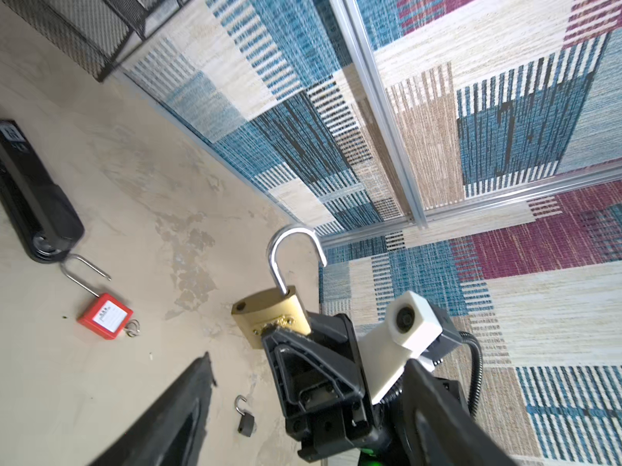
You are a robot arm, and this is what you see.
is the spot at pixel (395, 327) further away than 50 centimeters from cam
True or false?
False
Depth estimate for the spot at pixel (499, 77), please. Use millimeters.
474 millimeters from the camera.
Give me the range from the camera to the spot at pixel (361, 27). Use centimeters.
I'd estimate 36.7 centimeters.
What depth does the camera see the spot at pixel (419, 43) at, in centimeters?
Somewhere near 43.1 centimeters.
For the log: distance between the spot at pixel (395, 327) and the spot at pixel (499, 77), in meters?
Looks like 0.510 meters.
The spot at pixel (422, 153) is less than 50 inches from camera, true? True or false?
True
